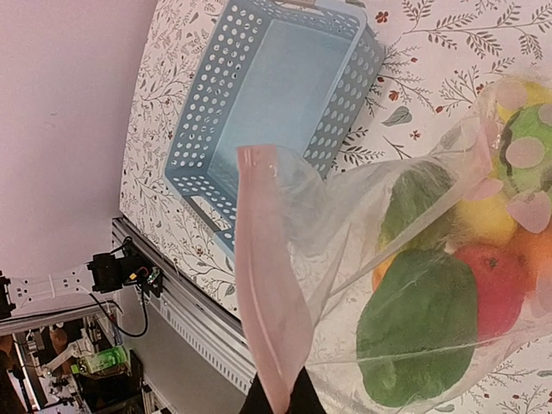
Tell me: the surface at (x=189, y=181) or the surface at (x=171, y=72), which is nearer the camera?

The surface at (x=189, y=181).

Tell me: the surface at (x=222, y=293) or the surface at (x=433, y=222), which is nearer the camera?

The surface at (x=433, y=222).

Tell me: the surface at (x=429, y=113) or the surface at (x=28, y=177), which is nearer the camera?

The surface at (x=429, y=113).

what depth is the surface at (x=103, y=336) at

1.096m.

